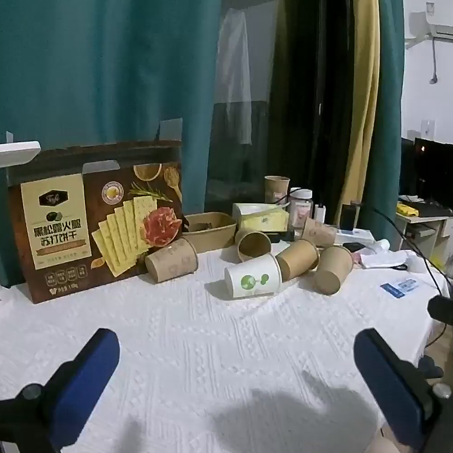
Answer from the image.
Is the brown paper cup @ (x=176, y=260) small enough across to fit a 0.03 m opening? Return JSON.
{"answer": false}
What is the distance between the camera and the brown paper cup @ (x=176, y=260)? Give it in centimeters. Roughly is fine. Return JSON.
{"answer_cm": 51}
